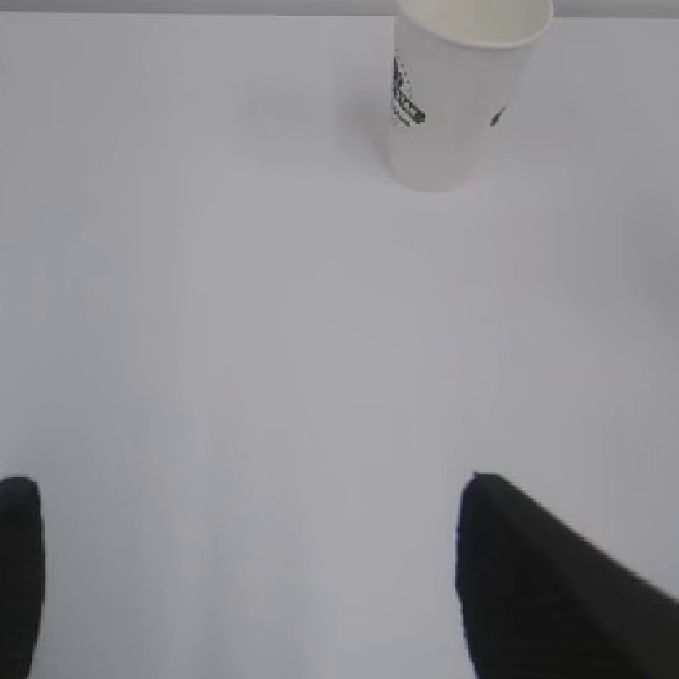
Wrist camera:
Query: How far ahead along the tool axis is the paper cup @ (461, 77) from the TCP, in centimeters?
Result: 34.7 centimeters.
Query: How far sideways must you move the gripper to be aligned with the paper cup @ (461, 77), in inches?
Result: Right 4.6 inches.
